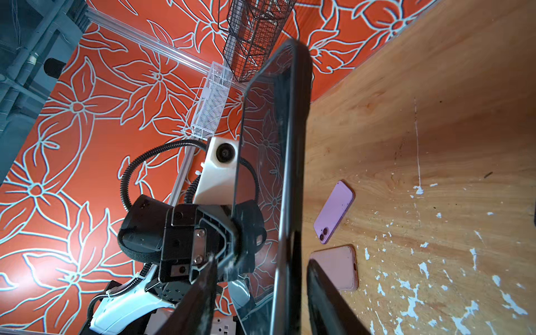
<question>Which side of the frame should the purple phone seen at (335, 211) be slid toward to align with the gripper?</question>
<answer>Left</answer>
<question>As seen in the frame, on which horizontal side of the fingertips is the pink phone case seen at (336, 268)?</question>
<answer>Right</answer>
<question>moving the gripper 20cm forward: do the fingertips end up past the purple phone seen at (335, 211)? (yes/no)</question>
<answer>No</answer>
<question>Down or up: in the picture, where is the purple phone seen at (335, 211) compared with the pink phone case seen at (336, 268)?</question>
<answer>Up</answer>
